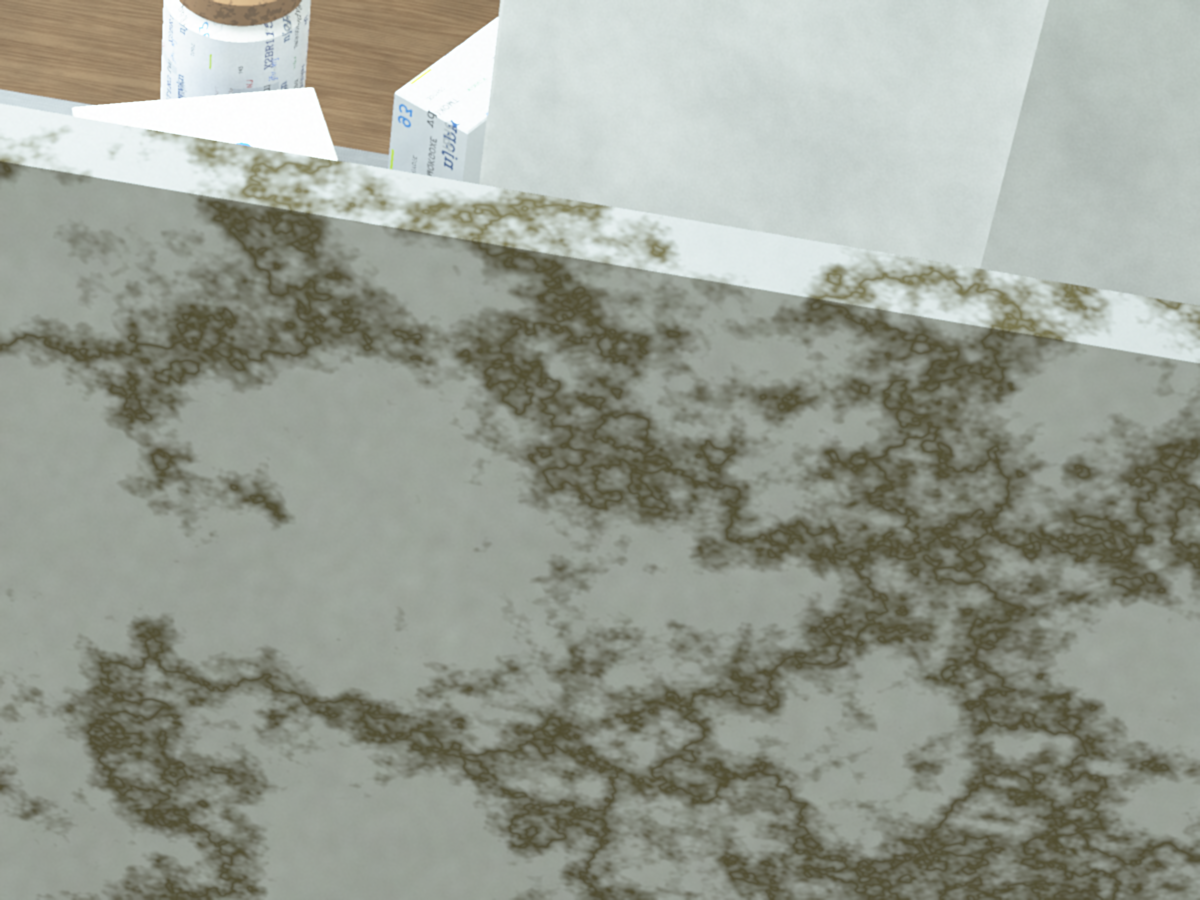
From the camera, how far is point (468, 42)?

The distance from the camera to point (468, 42) is 1.48 meters.

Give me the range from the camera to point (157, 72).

Point (157, 72) appears at a camera distance of 2.66 meters.

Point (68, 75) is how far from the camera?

The camera sees point (68, 75) at a depth of 2.64 meters.

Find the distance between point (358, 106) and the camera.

Point (358, 106) is at a depth of 2.65 meters.

